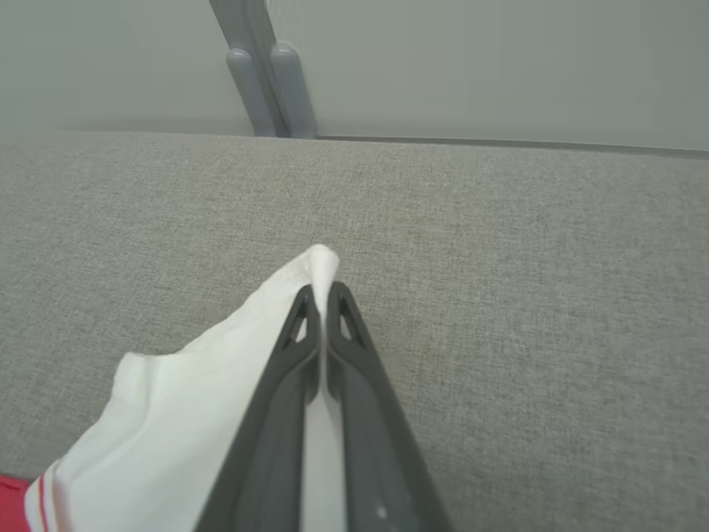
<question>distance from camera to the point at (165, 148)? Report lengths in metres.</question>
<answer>0.258 metres</answer>
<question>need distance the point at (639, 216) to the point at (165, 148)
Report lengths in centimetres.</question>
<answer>29.8 centimetres</answer>
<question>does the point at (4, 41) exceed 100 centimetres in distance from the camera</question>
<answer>no</answer>
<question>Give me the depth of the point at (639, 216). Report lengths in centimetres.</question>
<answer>20.0 centimetres</answer>
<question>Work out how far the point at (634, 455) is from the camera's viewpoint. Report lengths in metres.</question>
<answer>0.144 metres</answer>
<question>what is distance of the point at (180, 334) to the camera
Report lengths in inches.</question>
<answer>6.9 inches</answer>
